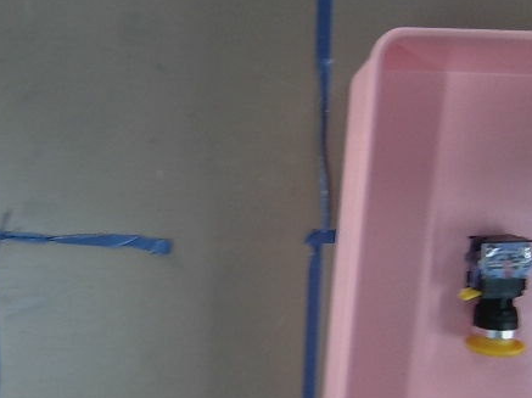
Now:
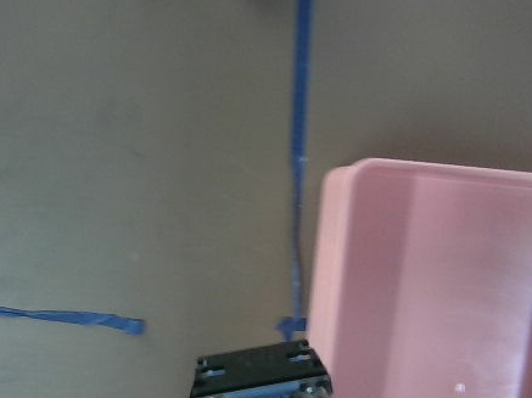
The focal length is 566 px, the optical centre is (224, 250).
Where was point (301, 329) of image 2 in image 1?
[330, 241]
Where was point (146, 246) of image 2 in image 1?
[170, 163]
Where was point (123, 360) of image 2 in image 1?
[153, 282]
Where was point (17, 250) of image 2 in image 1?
[43, 173]
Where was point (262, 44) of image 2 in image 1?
out of view
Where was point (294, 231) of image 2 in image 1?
[318, 139]
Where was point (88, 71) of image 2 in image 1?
out of view
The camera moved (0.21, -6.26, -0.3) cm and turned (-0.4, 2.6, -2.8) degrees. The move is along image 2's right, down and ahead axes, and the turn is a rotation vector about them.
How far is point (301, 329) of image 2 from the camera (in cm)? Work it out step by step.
In image 1: (330, 241)
Lens distortion: small
Without the rotation = (330, 241) rotated by (0.4, -2.6, 2.8) degrees = (304, 242)
Shift in y = 242 - 329 = -87 px
Pixels from centre = 242 - 250 = -8 px
Depth = (focal length × move down - pixels from centre × move ahead) / shift = (566 × (-6.26) - (-8) × (-0.3)) / (-87) = (-3543.16 - 2.4) / (-87) = -3545.56 / (-87) = 40.8 cm
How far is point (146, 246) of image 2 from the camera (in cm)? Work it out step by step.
In image 1: (170, 163)
Lens distortion: small
Without the rotation = (170, 163) rotated by (0.4, -2.6, 2.8) degrees = (148, 155)
Shift in y = 155 - 246 = -91 px
Pixels from centre = 155 - 250 = -95 px
Depth = (focal length × move down - pixels from centre × move ahead) / shift = (566 × (-6.26) - (-95) × (-0.3)) / (-91) = (-3543.16 - 28.5) / (-91) = -3571.66 / (-91) = 39.2 cm
